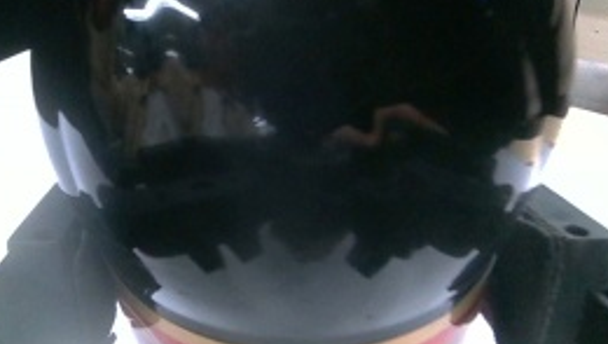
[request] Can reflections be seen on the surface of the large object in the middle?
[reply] Yes, its surface shows several reflections.
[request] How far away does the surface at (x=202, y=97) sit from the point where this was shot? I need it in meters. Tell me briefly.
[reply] 0.045 m.
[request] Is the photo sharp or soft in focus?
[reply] It is rather soft and blurry, with little fine detail.
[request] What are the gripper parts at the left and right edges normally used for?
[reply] Gripping and holding objects
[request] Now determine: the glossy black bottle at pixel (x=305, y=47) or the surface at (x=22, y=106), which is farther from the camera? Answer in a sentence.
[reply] The surface at (x=22, y=106) is the more distant one.
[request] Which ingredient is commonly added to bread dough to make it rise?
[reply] Yeast
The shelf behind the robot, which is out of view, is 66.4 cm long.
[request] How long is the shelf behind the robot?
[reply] 66.4 cm
